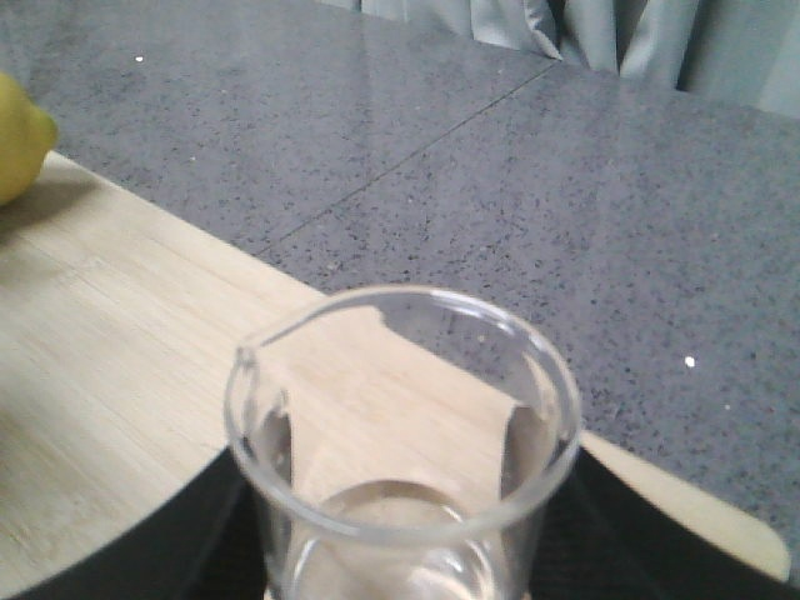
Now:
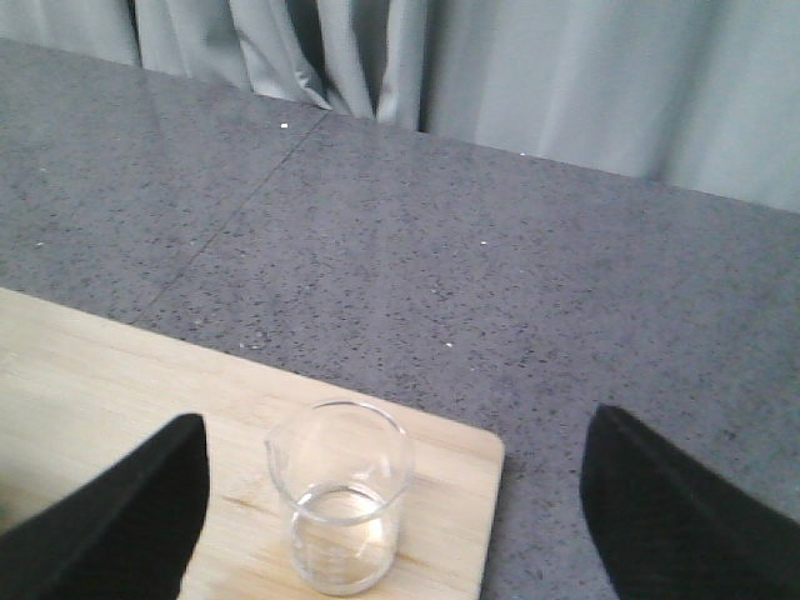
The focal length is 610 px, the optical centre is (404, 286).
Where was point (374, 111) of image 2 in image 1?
[618, 64]
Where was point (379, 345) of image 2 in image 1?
[572, 341]
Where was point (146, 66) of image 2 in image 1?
[364, 10]
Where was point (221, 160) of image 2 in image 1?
[415, 99]
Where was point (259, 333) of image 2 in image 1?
hidden
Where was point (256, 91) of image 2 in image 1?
[477, 38]
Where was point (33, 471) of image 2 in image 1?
[48, 405]
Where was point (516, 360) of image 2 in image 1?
out of view
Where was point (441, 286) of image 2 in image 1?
[687, 277]
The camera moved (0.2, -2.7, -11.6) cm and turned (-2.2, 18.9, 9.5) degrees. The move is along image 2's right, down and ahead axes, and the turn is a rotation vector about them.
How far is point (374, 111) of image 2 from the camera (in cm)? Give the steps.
Same point in image 1: (618, 64)
Lens distortion: small
Corrected for the turn = (618, 64) rotated by (2.2, -18.9, -9.5) degrees = (372, 33)
Shift in y = 33 - 111 = -78 px
Pixels from centre = 33 - 286 = -253 px
Depth = (focal length × move down - pixels from centre × move ahead) / shift = (610 × (-2.7) - (-253) × (-11.6)) / (-78) = (-1647 - 2934.8) / (-78) = -4581.8 / (-78) = 58.7 cm
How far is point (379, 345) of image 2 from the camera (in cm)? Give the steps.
Same point in image 1: (572, 341)
Lens distortion: small
Corrected for the turn = (572, 341) rotated by (2.2, -18.9, -9.5) degrees = (372, 305)
Shift in y = 305 - 345 = -40 px
Pixels from centre = 305 - 286 = 19 px
Depth = (focal length × move down - pixels from centre × move ahead) / shift = (610 × (-2.7) - 19 × (-11.6)) / (-40) = (-1647 - (-220.4)) / (-40) = -1426.6 / (-40) = 35.7 cm
